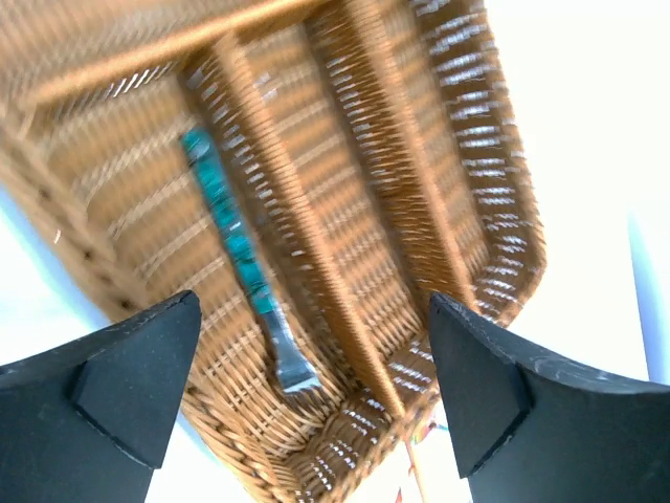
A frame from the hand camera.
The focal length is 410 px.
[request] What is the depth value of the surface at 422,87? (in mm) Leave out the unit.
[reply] 315
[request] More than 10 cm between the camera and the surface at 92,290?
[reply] Yes.
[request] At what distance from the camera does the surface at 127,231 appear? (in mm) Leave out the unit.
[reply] 221
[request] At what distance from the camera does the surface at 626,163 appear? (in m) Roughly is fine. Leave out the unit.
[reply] 0.51
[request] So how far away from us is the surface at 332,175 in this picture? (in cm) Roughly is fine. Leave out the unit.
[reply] 28
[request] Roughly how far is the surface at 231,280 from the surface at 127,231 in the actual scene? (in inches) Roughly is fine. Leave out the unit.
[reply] 3
